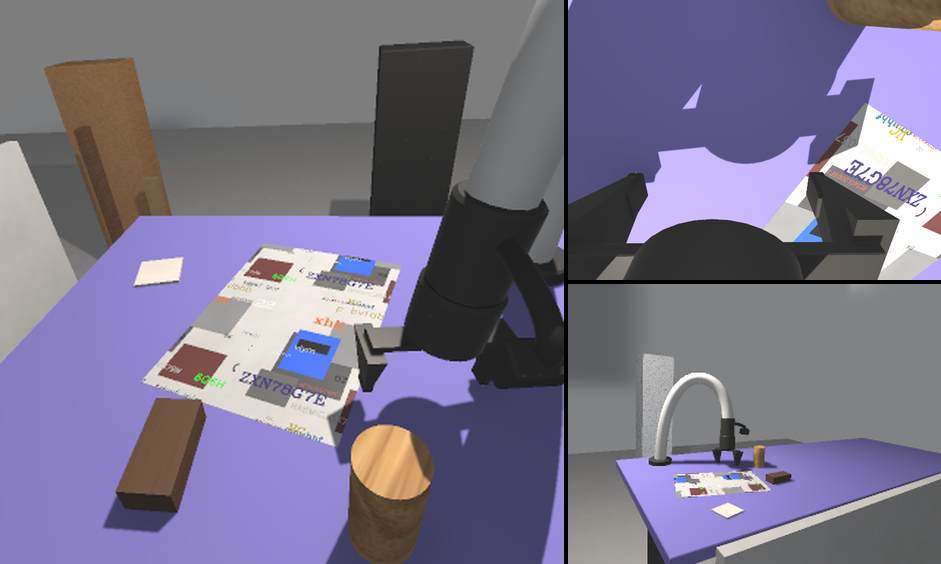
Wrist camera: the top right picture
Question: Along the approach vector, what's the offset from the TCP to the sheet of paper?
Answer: 33 mm

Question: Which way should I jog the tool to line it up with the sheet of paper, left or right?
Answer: Right

